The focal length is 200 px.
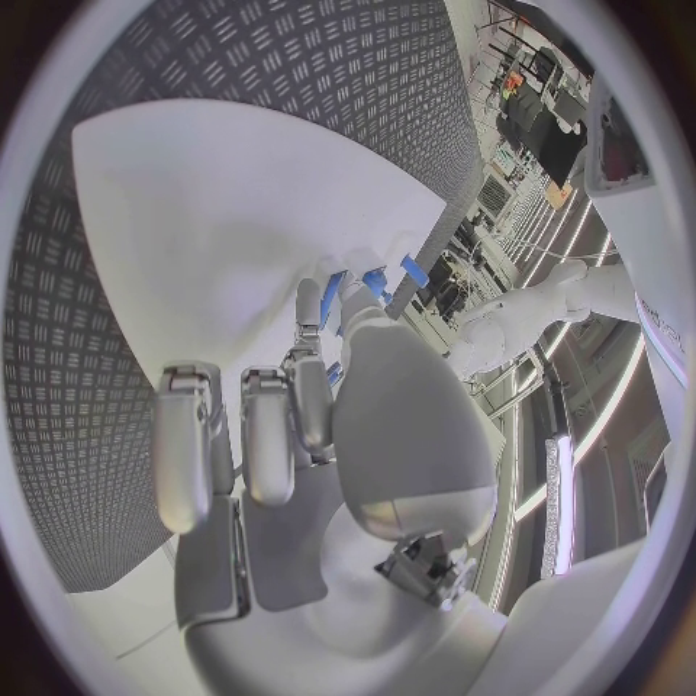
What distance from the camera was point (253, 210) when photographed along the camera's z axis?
0.227 feet

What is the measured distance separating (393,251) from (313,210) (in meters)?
0.148

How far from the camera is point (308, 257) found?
11.5 cm

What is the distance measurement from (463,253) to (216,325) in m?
0.861

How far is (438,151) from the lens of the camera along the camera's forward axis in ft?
0.466

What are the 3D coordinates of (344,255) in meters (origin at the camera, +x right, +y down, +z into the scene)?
(0.003, -0.056, 0.144)

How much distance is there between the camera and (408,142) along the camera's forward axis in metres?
0.108

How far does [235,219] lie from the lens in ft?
0.216

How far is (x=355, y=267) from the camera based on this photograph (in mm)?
143

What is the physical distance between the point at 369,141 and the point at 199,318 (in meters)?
0.118

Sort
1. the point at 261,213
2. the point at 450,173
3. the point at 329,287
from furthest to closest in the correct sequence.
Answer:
the point at 450,173 → the point at 329,287 → the point at 261,213

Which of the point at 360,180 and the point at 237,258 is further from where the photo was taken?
the point at 360,180

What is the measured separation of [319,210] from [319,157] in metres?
0.026

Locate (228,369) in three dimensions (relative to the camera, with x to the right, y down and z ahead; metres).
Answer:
(-0.076, 0.012, 0.120)

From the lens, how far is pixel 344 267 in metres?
0.136

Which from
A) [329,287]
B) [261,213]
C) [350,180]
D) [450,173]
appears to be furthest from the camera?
[450,173]

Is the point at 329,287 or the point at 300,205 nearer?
the point at 300,205

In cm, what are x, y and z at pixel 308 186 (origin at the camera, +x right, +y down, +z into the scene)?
(-1.6, -6.2, 8.1)

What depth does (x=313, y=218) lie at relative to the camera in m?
0.098

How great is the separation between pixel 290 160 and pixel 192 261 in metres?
0.052

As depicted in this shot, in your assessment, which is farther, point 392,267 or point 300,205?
point 392,267

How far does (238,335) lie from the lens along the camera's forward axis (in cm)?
10.9

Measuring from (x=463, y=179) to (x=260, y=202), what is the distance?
359 mm
